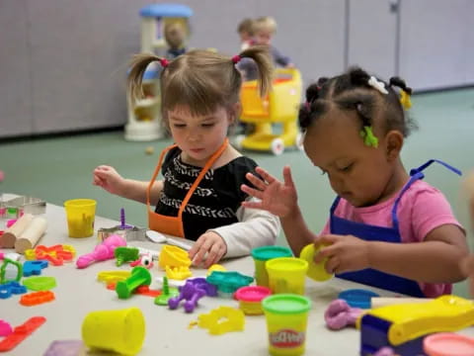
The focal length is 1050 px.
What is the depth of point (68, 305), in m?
1.73
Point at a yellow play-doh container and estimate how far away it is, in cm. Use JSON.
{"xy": [286, 275], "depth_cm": 168.3}
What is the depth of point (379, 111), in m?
1.87
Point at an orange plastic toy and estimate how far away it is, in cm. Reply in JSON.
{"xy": [51, 253], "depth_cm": 197.1}
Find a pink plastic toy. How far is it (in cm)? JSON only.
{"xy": [102, 251], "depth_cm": 195.5}
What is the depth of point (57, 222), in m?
2.24
